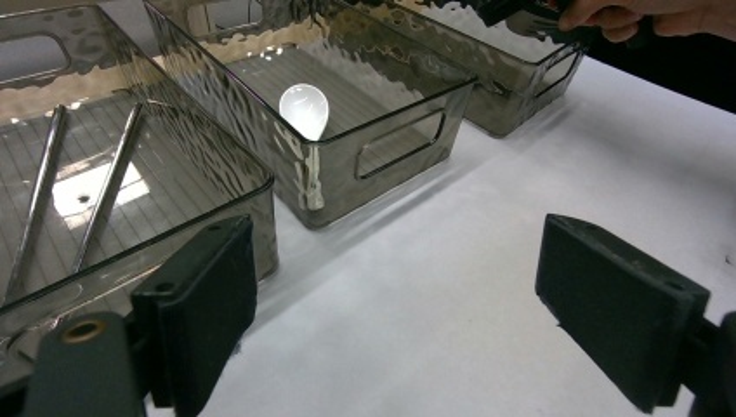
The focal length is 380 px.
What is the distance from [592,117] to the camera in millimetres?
407

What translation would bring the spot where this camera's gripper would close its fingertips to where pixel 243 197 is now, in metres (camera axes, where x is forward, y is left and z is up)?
(0.061, 0.067, 0.013)

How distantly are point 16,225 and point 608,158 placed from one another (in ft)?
1.546

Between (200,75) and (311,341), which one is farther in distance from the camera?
(200,75)

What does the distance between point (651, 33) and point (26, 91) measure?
52.3cm

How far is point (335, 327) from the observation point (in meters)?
0.216

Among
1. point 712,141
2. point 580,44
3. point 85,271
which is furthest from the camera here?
point 712,141

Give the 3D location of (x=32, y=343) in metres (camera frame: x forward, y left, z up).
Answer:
(0.143, 0.129, -0.051)

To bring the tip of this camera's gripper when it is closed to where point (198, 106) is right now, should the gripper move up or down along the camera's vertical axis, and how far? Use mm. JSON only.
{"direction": "up", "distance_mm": 67}

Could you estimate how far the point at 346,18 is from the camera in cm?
35.9

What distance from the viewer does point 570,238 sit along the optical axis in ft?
0.275

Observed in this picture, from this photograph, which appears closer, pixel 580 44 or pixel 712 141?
pixel 580 44

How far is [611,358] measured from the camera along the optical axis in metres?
0.074

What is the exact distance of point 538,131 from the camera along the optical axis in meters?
0.378

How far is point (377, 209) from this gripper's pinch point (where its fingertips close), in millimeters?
168

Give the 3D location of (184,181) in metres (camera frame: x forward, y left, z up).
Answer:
(0.278, 0.136, 0.020)

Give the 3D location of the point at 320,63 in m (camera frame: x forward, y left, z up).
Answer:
(0.422, 0.054, 0.163)

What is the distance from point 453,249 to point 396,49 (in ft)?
0.600

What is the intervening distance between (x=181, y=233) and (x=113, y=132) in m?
0.212

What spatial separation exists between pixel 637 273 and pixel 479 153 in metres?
0.285

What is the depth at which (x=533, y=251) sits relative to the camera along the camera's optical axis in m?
0.269

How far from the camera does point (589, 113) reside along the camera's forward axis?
41.3 centimetres

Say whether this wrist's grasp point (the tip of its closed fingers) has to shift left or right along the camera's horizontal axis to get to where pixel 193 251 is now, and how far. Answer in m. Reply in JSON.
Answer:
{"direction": "left", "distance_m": 0.045}

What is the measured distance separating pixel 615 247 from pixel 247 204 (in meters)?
0.148

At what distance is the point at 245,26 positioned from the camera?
40.4 centimetres

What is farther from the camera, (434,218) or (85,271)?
(434,218)

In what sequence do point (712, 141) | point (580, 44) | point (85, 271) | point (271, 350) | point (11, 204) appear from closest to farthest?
1. point (85, 271)
2. point (271, 350)
3. point (11, 204)
4. point (580, 44)
5. point (712, 141)
